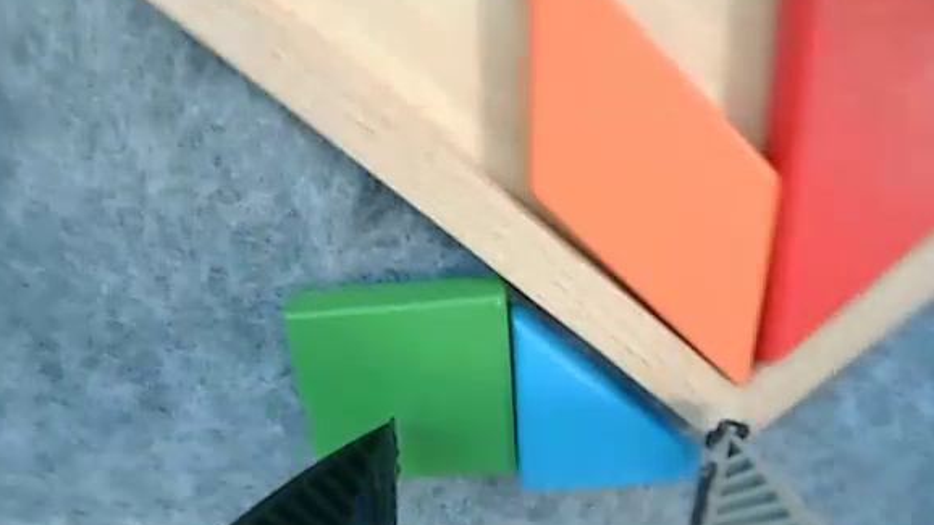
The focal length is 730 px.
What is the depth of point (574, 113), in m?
0.10
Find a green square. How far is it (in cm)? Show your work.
Location: (414, 352)
Opposite edges: (297, 388), (512, 373)
Size in the image = sqrt((512 - 297)^2 + (388 - 373)^2) = 216 px
Actual size: about 3.5 cm
Distance from the camera = focal length * actual size / size in the image = 730 * 3.5 / 216 = 11.8 cm
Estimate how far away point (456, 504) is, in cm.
14.3
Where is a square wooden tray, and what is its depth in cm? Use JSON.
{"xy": [393, 50], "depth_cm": 10.5}
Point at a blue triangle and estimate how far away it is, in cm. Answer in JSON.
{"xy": [590, 428], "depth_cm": 12.4}
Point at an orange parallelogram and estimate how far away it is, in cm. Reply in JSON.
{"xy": [643, 172], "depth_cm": 10.3}
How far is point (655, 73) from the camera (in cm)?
9.7
